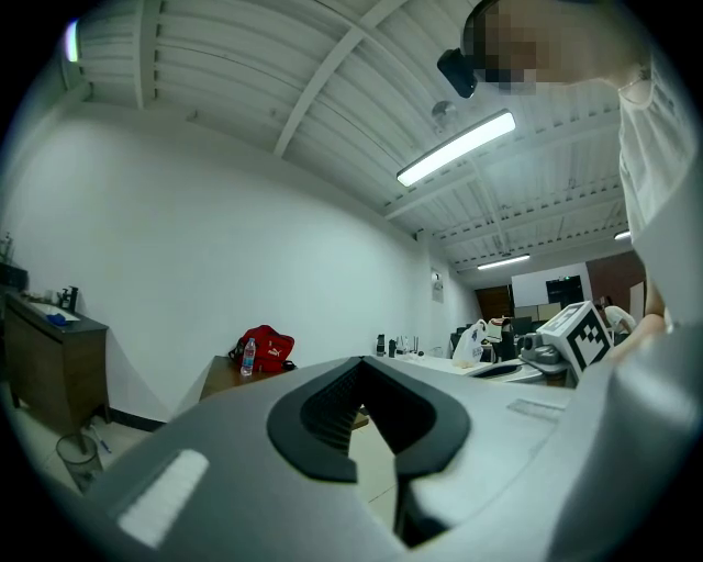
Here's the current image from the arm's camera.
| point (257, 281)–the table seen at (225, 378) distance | 0.8 metres |
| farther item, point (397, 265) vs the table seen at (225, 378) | point (397, 265) |
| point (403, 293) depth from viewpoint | 2.5 metres |
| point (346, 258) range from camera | 1.9 metres |
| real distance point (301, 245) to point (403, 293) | 1.7 metres |
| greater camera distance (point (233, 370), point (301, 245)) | point (301, 245) |
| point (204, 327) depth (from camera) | 0.9 metres |
